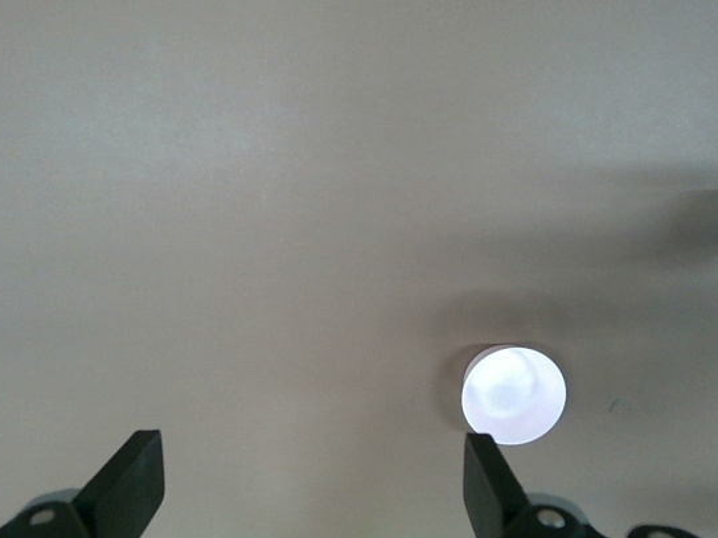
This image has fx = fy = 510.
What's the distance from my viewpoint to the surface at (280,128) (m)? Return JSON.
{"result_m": 0.567}
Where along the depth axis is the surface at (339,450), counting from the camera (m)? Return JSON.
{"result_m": 0.629}
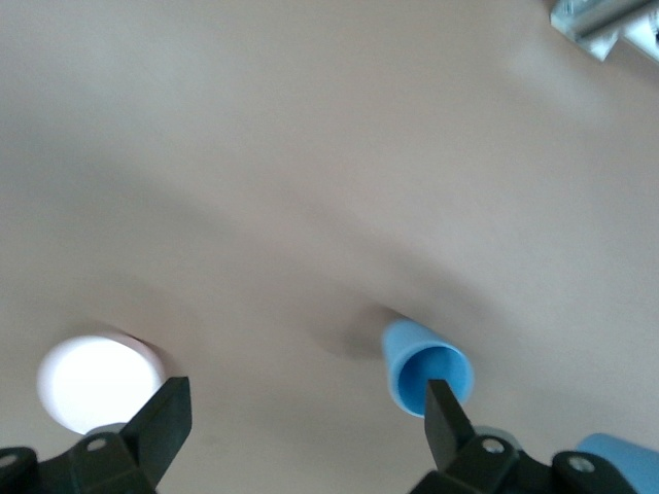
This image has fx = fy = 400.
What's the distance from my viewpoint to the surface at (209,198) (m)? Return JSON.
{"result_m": 0.448}
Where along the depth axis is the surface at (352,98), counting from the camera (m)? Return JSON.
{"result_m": 0.442}
